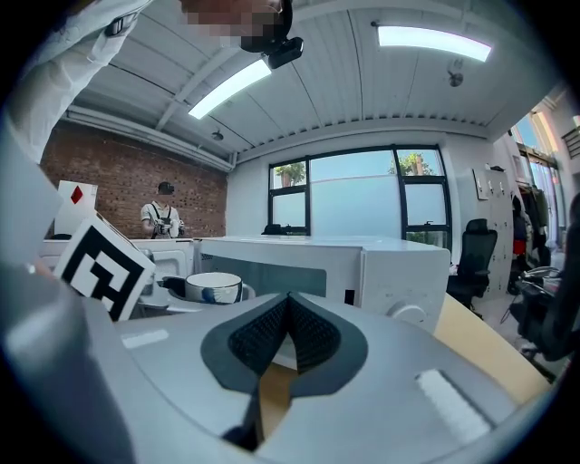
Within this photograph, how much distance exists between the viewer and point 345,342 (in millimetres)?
50

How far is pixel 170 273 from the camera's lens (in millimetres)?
214

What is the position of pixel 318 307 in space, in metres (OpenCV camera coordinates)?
(0.018, 0.051, 0.083)

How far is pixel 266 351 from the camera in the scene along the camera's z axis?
78 mm

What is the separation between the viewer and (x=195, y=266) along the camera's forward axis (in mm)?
267

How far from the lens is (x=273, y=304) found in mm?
89

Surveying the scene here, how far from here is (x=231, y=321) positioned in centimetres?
6.5

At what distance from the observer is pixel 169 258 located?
0.707 feet

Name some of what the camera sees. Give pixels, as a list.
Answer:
- knob (408, 313)

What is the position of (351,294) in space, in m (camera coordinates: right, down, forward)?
(0.075, 0.081, 0.154)

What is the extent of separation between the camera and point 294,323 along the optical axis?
9.7 centimetres
